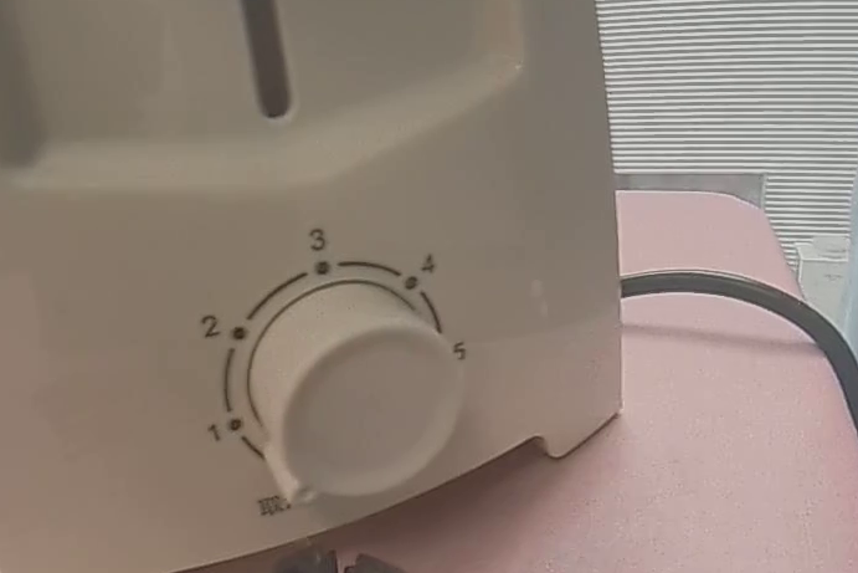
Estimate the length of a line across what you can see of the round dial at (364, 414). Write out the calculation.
True size: about 3.2 cm
Endpoints: (330, 283), (385, 493)
Apparent size = sqrt((385 - 330)^2 + (493 - 283)^2) = 217 px
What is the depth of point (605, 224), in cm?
11.7
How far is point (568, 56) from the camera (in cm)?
10.4
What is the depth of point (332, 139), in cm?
9.1
